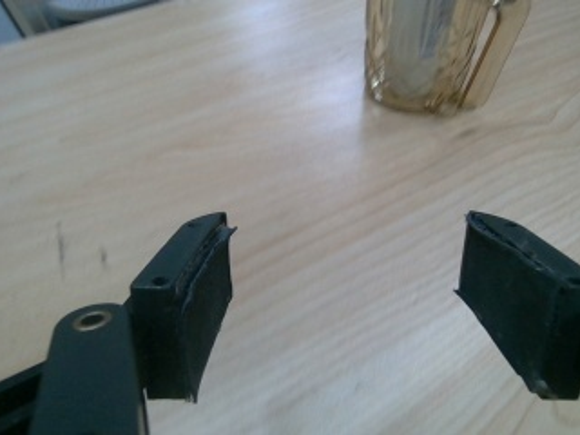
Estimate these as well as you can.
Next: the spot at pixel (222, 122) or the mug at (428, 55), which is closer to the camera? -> The mug at (428, 55)
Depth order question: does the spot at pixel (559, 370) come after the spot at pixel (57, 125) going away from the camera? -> No
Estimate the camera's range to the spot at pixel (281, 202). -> 22.9 cm
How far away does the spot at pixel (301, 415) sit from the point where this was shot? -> 15.6 cm
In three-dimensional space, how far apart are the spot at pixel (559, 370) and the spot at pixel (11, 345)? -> 21.5 cm
